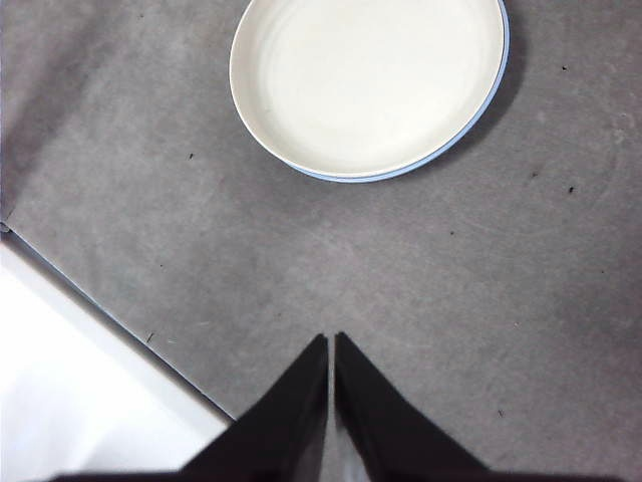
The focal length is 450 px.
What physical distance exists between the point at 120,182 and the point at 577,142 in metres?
0.37

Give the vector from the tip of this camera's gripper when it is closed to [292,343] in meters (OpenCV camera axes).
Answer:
(-0.028, 0.046, 0.205)

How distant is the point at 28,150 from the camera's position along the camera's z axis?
18.33 inches

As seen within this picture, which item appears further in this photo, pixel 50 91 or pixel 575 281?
pixel 50 91

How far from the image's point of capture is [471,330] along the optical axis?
11.50 inches

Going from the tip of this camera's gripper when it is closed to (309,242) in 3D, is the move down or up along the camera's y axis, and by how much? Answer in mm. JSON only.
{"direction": "up", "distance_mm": 27}

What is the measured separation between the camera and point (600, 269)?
0.28 m

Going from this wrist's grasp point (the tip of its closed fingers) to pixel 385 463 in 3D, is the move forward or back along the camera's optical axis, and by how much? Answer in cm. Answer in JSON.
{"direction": "back", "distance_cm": 5.6}

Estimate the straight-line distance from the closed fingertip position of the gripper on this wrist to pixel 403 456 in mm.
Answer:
55

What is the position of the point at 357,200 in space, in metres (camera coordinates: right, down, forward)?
(0.022, -0.030, 0.340)

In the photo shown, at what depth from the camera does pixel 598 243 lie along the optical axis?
0.28 m

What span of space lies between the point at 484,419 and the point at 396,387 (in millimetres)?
56

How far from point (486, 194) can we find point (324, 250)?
121 mm

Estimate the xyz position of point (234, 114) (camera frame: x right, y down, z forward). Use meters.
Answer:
(-0.083, -0.109, 0.397)

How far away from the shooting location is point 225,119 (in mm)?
398

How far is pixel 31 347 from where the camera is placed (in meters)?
0.40

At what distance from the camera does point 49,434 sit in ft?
1.23

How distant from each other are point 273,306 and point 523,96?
9.22 inches

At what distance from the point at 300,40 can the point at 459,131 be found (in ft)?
0.56

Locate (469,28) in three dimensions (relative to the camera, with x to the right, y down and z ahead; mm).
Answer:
(102, -153, 329)

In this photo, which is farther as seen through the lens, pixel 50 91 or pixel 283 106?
pixel 50 91

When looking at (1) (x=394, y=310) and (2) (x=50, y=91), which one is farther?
(2) (x=50, y=91)

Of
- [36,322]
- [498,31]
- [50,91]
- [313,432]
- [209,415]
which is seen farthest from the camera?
[50,91]

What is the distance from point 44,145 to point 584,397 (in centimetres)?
51.3

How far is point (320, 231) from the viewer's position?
0.34 metres

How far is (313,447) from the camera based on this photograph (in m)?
0.09

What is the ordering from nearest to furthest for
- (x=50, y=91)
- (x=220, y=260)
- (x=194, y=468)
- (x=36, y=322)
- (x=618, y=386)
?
(x=194, y=468), (x=618, y=386), (x=220, y=260), (x=36, y=322), (x=50, y=91)
